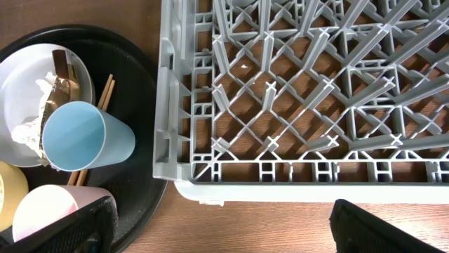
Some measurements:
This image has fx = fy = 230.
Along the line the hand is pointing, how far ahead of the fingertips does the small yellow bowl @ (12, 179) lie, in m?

0.180

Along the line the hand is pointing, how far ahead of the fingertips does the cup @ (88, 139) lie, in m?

0.192

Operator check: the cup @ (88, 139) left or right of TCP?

left

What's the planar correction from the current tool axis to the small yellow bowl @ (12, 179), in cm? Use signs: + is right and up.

[-29.2, -12.7]

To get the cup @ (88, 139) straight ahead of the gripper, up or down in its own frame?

down

